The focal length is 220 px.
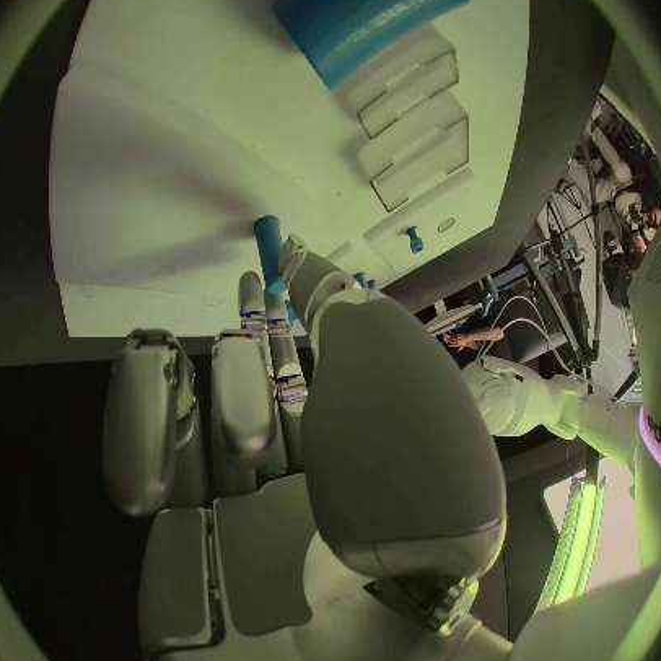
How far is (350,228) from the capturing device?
189 millimetres

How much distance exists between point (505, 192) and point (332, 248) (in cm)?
22.6

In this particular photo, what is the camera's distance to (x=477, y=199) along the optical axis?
195 millimetres

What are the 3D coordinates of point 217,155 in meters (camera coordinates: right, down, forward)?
(-0.056, -0.071, 0.088)

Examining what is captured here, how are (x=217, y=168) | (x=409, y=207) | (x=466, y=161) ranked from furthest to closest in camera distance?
1. (x=409, y=207)
2. (x=466, y=161)
3. (x=217, y=168)

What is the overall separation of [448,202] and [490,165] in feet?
0.173

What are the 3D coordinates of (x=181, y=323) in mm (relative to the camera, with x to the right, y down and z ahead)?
(-165, -8, 210)

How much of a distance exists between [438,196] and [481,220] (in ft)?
0.426

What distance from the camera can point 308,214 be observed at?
15.4 cm

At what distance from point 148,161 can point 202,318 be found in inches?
6.79

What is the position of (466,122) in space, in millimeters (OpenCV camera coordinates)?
(79, -98, 92)

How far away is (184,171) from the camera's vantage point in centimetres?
8.5

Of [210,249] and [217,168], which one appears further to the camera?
[210,249]

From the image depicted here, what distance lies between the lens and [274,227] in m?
0.127

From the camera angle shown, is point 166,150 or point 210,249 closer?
point 166,150

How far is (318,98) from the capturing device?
0.273 ft

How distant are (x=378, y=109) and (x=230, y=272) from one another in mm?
151

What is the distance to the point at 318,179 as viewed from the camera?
12.9 cm

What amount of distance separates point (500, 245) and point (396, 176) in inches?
15.70

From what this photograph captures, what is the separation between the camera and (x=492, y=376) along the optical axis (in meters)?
0.279

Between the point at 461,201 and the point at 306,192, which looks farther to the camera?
the point at 461,201

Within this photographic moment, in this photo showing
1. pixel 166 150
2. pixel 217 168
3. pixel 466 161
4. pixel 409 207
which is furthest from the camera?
pixel 409 207

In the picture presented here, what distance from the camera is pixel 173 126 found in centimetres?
6.5
